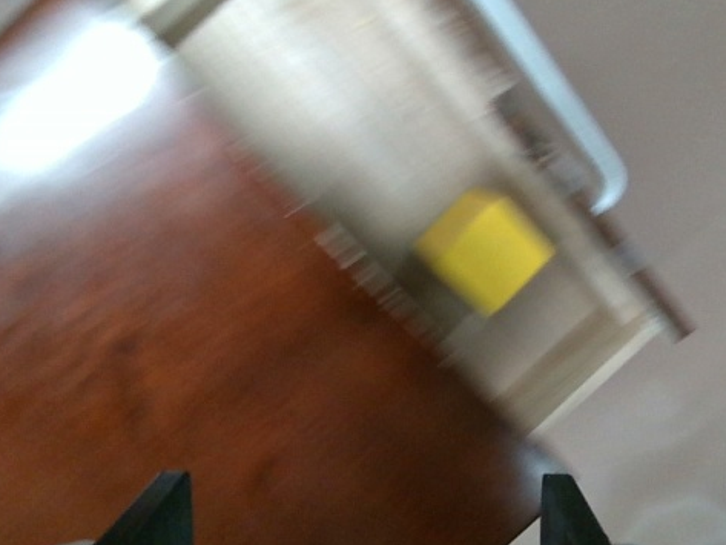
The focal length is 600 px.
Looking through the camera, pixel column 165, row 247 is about 0.26 m away.
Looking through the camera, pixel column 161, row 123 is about 0.25 m away.
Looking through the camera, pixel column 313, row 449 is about 0.30 m away.
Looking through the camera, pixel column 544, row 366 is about 0.41 m away.
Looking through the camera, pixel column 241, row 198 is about 0.26 m away.
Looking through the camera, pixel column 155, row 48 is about 0.24 m away.
